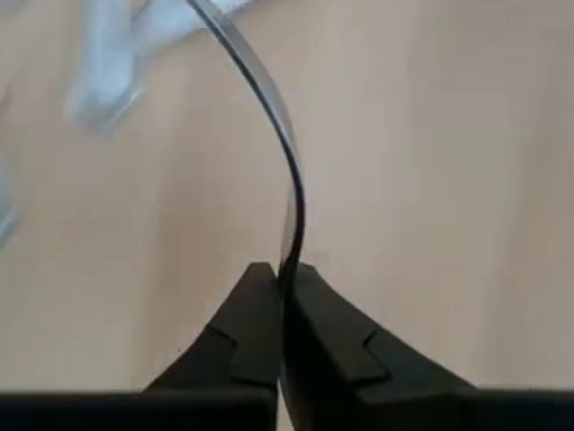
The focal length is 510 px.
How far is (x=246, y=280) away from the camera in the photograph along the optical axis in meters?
0.095

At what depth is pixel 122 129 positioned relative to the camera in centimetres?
18.2

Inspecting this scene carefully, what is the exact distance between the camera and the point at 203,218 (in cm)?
19.2

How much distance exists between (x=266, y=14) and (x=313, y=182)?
0.221 ft

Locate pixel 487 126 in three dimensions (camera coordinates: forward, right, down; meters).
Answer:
(0.220, 0.083, -0.037)

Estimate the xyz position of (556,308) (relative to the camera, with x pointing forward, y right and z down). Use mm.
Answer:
(234, 116, 40)

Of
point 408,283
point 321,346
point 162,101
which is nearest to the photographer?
point 321,346

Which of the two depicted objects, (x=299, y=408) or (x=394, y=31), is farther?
(x=394, y=31)

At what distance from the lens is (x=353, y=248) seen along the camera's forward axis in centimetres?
20.8

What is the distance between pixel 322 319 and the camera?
79 mm

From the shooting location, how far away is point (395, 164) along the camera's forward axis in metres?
0.211

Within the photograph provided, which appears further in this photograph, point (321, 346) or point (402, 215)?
point (402, 215)

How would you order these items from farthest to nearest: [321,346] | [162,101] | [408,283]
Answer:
1. [408,283]
2. [162,101]
3. [321,346]

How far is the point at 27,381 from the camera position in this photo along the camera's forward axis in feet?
0.588

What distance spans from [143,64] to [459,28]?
12.9 cm

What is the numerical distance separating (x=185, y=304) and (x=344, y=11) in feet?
0.428

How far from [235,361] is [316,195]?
0.465 feet

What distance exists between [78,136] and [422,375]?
15.5cm

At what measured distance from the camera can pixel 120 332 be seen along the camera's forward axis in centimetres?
18.7

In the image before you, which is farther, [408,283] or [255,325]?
[408,283]

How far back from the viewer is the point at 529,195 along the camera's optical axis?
0.227m

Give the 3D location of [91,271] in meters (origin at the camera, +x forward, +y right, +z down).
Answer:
(0.183, -0.074, 0.021)

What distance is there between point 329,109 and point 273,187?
38 millimetres
